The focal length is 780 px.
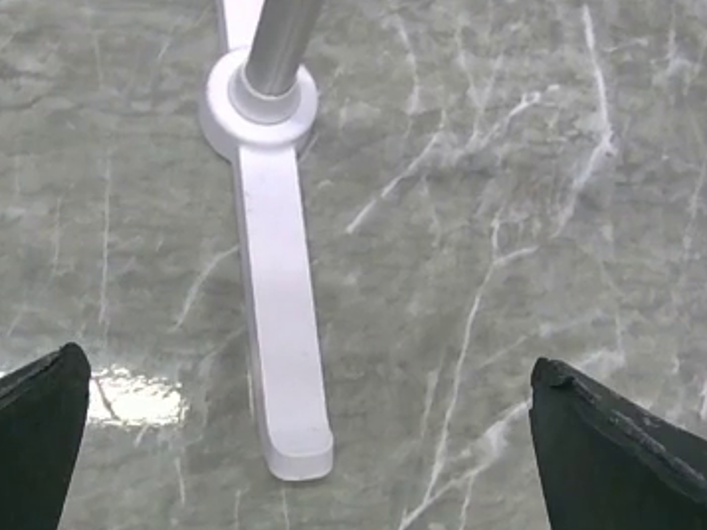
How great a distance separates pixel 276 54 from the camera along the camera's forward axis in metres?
0.339

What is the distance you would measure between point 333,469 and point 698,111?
0.326 meters

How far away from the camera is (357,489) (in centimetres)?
37.1

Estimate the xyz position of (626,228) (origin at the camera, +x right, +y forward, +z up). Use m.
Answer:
(0.160, 0.457, 0.021)

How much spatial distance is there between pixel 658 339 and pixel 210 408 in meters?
0.254

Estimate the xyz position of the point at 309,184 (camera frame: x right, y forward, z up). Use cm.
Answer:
(-2.3, 41.0, 4.2)

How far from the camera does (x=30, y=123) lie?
0.380m

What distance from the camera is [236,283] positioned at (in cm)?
38.5

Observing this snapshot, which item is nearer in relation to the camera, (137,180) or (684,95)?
(137,180)

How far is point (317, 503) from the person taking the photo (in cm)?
36.5

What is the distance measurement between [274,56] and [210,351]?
14.1 centimetres

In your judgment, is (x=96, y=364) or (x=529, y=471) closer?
(x=96, y=364)

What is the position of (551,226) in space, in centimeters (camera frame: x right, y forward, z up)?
(11.2, 44.3, 2.2)

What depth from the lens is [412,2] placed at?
0.461 meters

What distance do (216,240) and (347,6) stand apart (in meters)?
0.163

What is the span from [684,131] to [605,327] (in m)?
0.147

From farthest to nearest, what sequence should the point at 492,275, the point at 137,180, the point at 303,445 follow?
the point at 492,275
the point at 137,180
the point at 303,445

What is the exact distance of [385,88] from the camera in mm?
440

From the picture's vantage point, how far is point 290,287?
37.0 cm

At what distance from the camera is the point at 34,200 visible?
1.213 ft

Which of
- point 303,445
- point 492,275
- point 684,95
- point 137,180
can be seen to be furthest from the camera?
point 684,95

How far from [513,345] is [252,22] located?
0.718 feet
